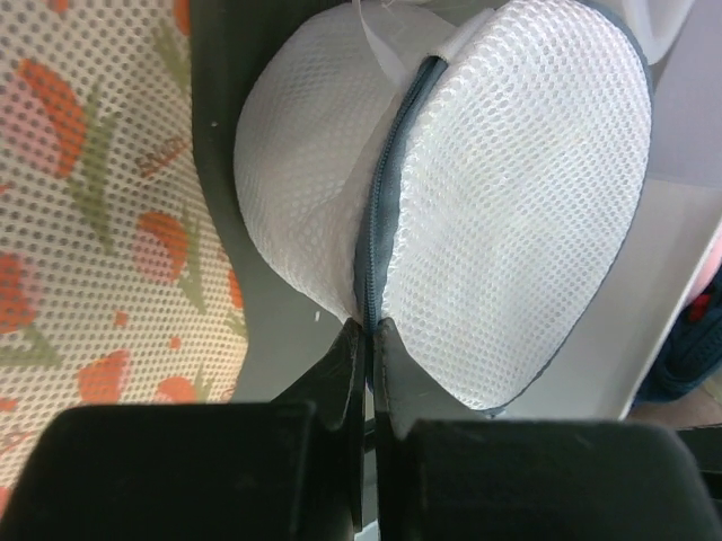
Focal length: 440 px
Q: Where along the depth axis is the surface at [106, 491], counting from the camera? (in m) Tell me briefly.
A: The surface at [106, 491] appears at a camera distance of 0.031 metres.
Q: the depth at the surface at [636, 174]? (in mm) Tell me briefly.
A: The distance between the lens and the surface at [636, 174] is 191 millimetres.
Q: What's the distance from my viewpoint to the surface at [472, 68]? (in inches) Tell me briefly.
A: The z-distance from the camera to the surface at [472, 68] is 5.1 inches.
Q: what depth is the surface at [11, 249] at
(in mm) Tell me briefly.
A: Relative to the camera, the surface at [11, 249] sits at a depth of 113 millimetres.
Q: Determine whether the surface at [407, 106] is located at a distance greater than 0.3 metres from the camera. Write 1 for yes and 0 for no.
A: 0
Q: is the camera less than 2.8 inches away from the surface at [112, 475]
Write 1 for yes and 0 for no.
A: 1
